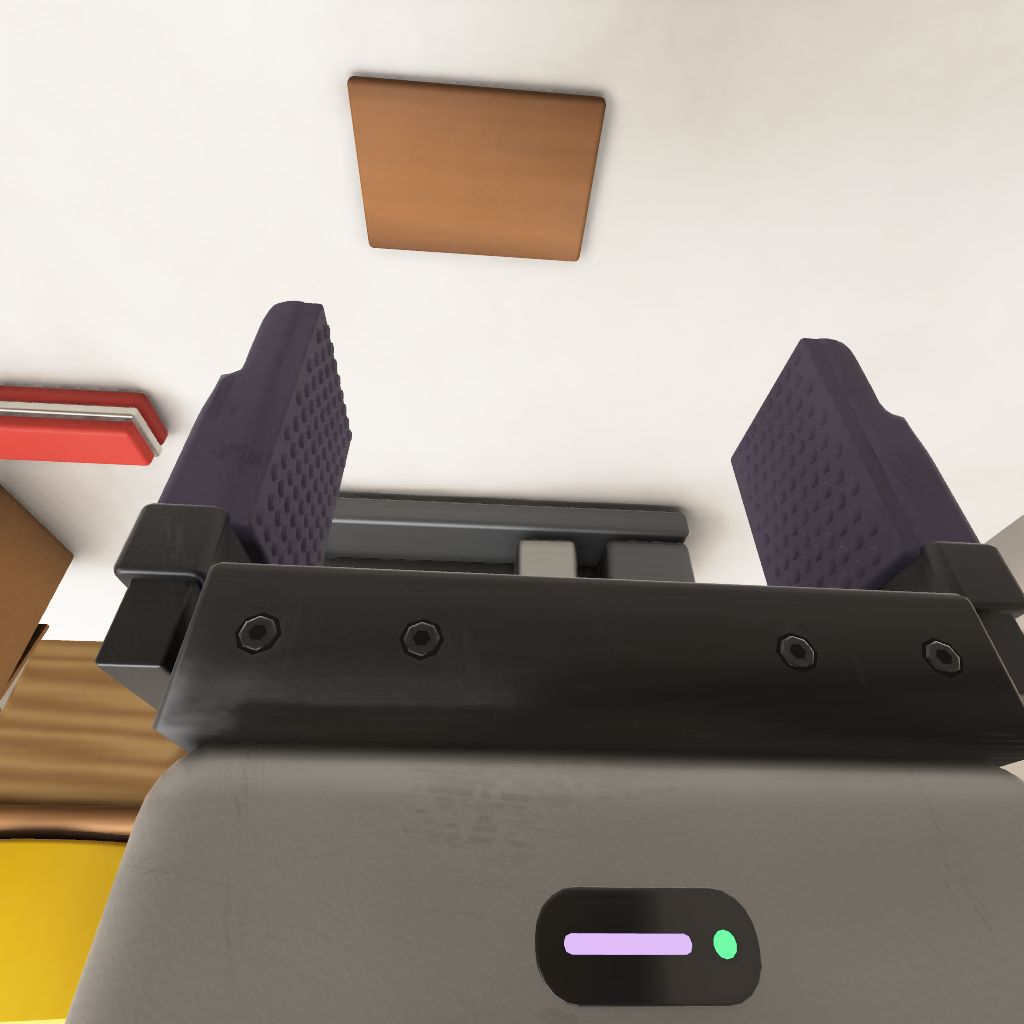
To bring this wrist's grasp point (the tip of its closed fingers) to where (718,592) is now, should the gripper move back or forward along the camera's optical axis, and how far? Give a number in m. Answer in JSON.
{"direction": "back", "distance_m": 0.058}

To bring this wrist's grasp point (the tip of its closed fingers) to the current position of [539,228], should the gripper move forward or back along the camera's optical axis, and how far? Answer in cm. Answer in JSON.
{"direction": "forward", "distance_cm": 10.6}

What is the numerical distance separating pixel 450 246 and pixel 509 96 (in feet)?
0.194

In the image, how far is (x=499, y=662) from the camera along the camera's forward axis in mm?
63

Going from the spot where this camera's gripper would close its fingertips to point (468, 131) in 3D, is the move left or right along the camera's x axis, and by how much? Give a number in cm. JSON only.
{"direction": "left", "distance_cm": 2.5}

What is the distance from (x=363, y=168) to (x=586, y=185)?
85mm

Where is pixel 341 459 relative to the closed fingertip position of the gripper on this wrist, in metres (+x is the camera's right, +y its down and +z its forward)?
(-0.048, 0.015, 0.002)

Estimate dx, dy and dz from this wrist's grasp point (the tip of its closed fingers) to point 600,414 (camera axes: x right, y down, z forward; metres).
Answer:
(0.041, -0.029, 0.199)

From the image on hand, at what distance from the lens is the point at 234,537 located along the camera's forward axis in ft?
0.267

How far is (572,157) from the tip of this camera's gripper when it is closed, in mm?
136

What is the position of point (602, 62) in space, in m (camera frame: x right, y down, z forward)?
(0.031, -0.153, 0.194)

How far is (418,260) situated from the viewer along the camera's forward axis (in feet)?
0.827

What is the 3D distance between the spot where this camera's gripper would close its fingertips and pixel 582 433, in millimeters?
215

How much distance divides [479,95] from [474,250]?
5.6 cm

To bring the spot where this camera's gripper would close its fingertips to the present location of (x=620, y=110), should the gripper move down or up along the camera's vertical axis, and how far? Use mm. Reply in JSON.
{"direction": "up", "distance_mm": 118}

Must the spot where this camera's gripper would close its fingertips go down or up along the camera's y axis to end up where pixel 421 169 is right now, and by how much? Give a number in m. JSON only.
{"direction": "up", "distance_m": 0.103}

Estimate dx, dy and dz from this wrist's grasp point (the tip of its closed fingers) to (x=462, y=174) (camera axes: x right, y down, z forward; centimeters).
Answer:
(-2.9, -10.2, 8.9)

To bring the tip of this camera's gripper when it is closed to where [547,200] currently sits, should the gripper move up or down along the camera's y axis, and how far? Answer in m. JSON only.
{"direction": "up", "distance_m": 0.096}

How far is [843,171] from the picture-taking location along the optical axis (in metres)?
0.222

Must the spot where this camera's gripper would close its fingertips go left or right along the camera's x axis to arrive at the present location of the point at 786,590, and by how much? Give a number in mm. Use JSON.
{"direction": "right", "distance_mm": 25}
